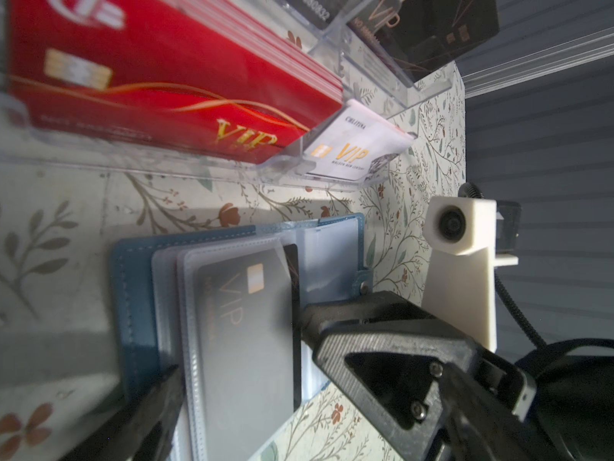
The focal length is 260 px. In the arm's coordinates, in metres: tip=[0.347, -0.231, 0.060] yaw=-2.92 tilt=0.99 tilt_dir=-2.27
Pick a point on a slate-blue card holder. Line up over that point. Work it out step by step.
Slate-blue card holder: at (136, 304)
Going straight down, the gripper lands at: (254, 359)
Error right in the picture ≈ -0.043 m
Error up in the picture ≈ 0.028 m
Picture right, in the arm's axes = (cos(yaw), sin(yaw)) = (cos(-2.92), sin(-2.92)) = (-0.976, -0.220)
Picture up, in the arm's axes = (-sin(yaw), cos(yaw)) = (0.220, -0.976)
Move = error right × picture right + error up × picture up = -0.043 × (-0.976, -0.220) + 0.028 × (0.220, -0.976) = (0.048, -0.018) m
Goal = tip + move = (0.347, -0.231) + (0.048, -0.018) = (0.395, -0.249) m
Length of the move = √(0.048² + (-0.018)²) = 0.051 m
Lined up before the move (within 0.02 m)? 0.051 ≥ 0.02, so no
